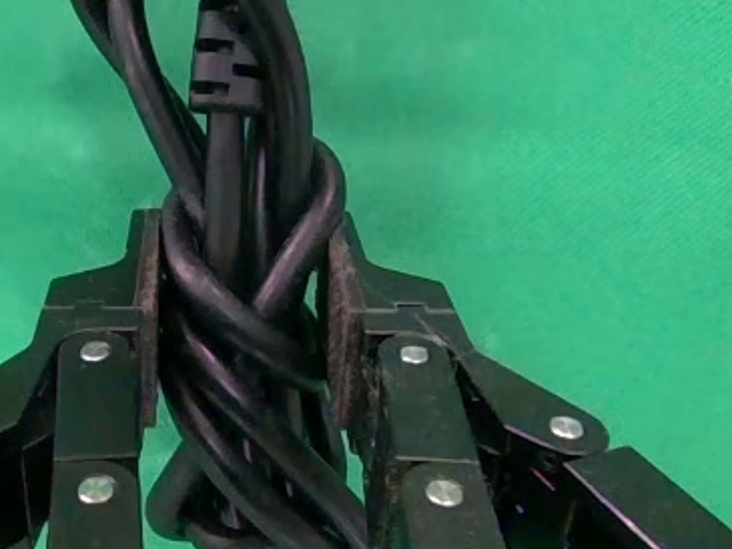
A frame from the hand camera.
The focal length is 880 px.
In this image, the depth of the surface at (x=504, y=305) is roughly 214 millimeters.
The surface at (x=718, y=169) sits 218 millimeters from the camera.
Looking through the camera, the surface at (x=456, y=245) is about 209 millimeters away.
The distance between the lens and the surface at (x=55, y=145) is 188 millimeters.
